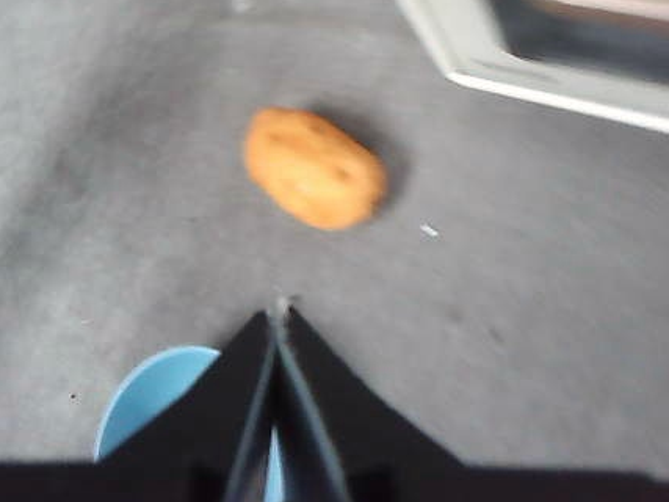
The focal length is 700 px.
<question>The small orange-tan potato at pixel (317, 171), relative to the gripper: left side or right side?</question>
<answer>Right.</answer>
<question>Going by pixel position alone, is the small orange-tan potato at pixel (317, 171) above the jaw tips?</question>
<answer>Yes.</answer>
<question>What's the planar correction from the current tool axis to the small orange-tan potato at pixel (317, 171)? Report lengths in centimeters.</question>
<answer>Right by 2.1 cm, then down by 6.3 cm.</answer>
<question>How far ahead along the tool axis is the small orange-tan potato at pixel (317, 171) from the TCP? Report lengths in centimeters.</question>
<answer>26.0 cm.</answer>
